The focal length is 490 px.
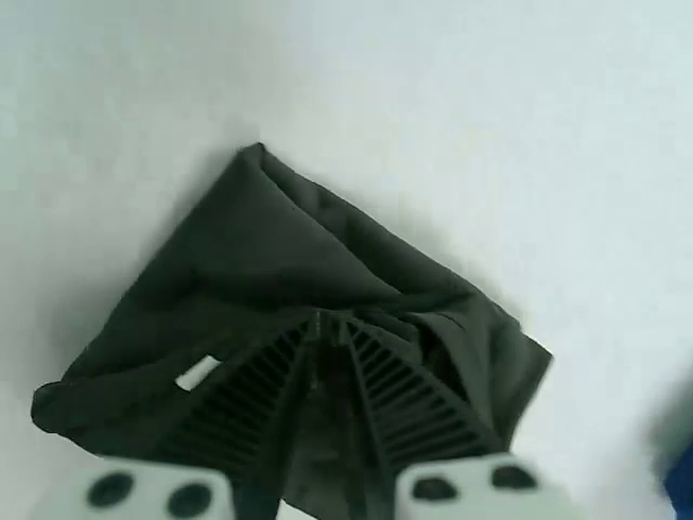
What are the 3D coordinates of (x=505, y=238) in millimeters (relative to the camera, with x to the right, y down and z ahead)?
(63, -9, 208)

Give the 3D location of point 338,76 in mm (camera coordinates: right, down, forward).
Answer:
(-8, -73, 195)

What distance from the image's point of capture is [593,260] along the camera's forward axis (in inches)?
8.27

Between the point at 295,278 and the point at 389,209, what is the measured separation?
4.9 centimetres

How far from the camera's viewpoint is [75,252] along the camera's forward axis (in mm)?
207

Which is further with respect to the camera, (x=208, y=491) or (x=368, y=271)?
(x=368, y=271)

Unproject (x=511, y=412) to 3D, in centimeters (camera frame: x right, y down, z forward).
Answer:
(6.7, 6.6, 21.3)

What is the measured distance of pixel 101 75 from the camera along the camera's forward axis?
0.636 ft

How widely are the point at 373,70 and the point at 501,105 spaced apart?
5.4 cm

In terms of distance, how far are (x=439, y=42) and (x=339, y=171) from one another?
0.064 m

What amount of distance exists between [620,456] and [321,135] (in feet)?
0.656

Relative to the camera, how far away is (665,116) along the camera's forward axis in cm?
19.9

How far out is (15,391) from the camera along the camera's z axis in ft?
0.721

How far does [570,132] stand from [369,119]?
82 millimetres

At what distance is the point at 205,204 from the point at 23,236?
0.080 metres

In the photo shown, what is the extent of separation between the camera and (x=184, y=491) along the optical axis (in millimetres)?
71

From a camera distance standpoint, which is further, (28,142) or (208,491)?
(28,142)

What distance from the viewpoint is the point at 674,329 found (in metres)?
0.216

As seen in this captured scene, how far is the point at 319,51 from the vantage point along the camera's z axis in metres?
0.194

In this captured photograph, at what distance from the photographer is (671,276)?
0.695ft

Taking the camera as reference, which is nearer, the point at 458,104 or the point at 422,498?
the point at 422,498
